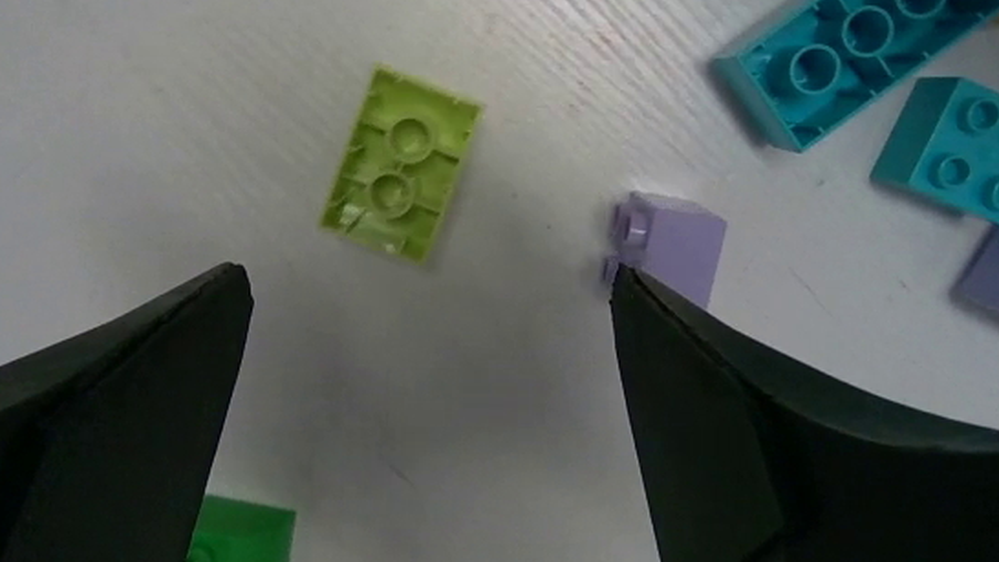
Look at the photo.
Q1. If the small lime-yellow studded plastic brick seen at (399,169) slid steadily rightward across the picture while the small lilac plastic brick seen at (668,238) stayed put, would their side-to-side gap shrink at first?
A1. yes

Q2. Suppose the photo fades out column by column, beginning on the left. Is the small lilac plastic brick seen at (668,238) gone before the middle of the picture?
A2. no

